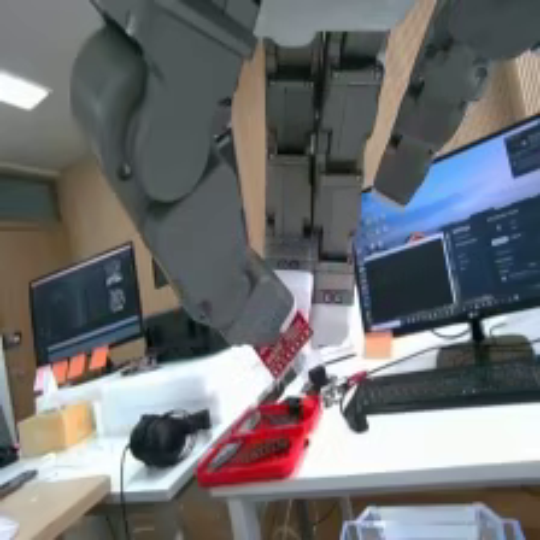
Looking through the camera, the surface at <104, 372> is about 1.4 m away.
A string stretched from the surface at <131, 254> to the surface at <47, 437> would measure 0.6 m.
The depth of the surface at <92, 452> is 1.1 m.
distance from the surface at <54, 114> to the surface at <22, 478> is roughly 3.2 m
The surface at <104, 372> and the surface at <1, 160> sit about 3.4 m from each other.
